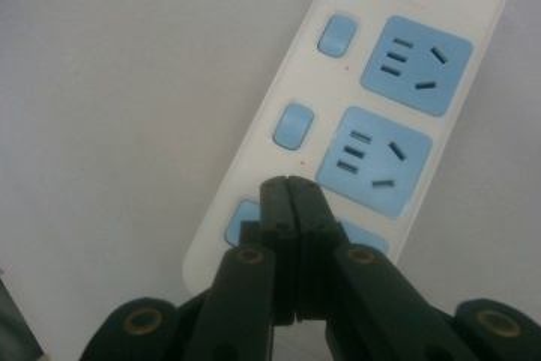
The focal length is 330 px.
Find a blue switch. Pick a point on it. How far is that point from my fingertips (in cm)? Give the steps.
Where the fingertips would meet: pixel (283, 199), depth ≈ 11.2 cm
Blue switch: pixel (337, 36), depth ≈ 13.1 cm
Ahead = object depth - fingertip depth = 13.1 - 11.2 = 1.9 cm
Right of the fingertips ≈ 2.3 cm
Down from the fingertips ≈ -6.4 cm
Distance = sqrt(ahead^2 + right^2 + down^2) = sqrt(1.9^2 + 2.3^2 + (-6.4)^2) = 7.1 cm
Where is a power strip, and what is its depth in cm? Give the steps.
Pixel: (356, 116)
Edges: (263, 103), (427, 185)
Apparent span = sqrt((427 - 263)^2 + (185 - 103)^2) = 183 px
Actual span ≈ 6.8 cm
Depth = focal length * actual span / apparent span = 330 * 6.8 / 183 = 12.3 cm
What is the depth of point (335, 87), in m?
0.127
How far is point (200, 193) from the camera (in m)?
0.155
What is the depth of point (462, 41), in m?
0.125
